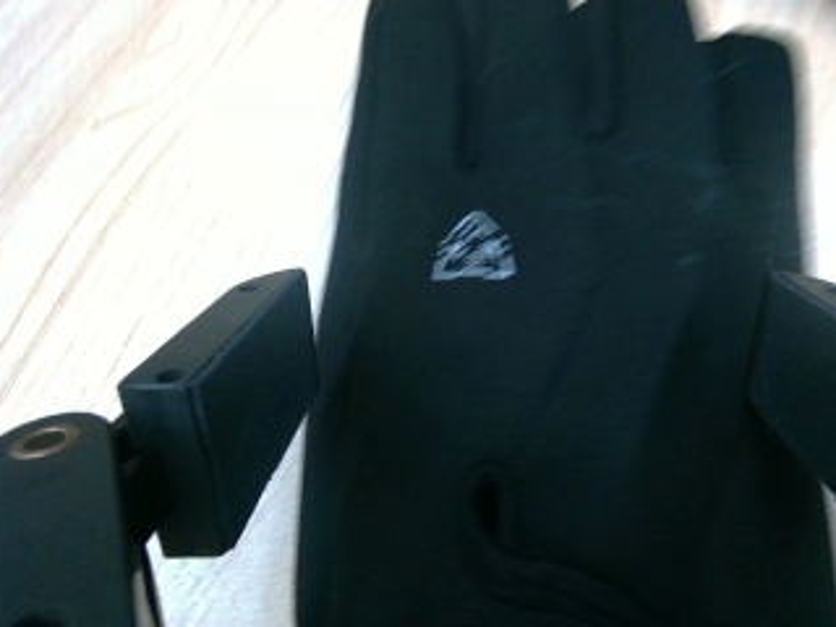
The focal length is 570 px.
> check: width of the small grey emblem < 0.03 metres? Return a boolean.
true
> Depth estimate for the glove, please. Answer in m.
0.130 metres
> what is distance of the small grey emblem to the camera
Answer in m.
0.138 metres
